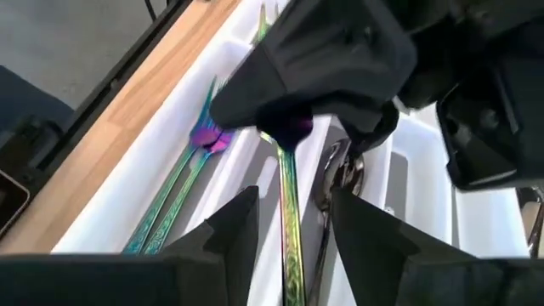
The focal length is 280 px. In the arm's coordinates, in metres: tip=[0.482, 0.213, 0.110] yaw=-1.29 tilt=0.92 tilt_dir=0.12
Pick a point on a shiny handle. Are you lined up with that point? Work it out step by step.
Shiny handle: at (157, 239)
Spot straight below the gripper: (253, 255)
Gap right in the image: about -0.066 m
Gap up in the image: about 0.005 m
Image right, in the arm's axes = (cos(yaw), sin(yaw)) = (cos(-1.29), sin(-1.29)) = (0.277, -0.961)
Image up, in the arm's axes = (-sin(yaw), cos(yaw)) = (0.961, 0.277)
Move = gap right * image right + gap up * image up = -0.066 * (0.277, -0.961) + 0.005 * (0.961, 0.277) = (-0.013, 0.065) m
Target = tip + move = (0.482, 0.213) + (-0.013, 0.065) = (0.469, 0.278) m
Distance to move = sqrt((-0.013)^2 + 0.065^2) = 0.066 m
Lined up (within 0.02 m)? 0.066 >= 0.02, so no
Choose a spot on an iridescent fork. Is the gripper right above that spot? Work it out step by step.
Iridescent fork: at (205, 134)
Spot straight below the gripper: (253, 255)
Gap right in the image: about -0.046 m
Gap up in the image: about 0.090 m
Image right, in the arm's axes = (cos(yaw), sin(yaw)) = (cos(-1.29), sin(-1.29)) = (0.277, -0.961)
Image up, in the arm's axes = (-sin(yaw), cos(yaw)) = (0.961, 0.277)
Move = gap right * image right + gap up * image up = -0.046 * (0.277, -0.961) + 0.090 * (0.961, 0.277) = (0.074, 0.069) m
Target = tip + move = (0.482, 0.213) + (0.074, 0.069) = (0.556, 0.282) m
Distance to move = sqrt(0.074^2 + 0.069^2) = 0.101 m
Lined up (within 0.02 m)? 0.101 >= 0.02, so no
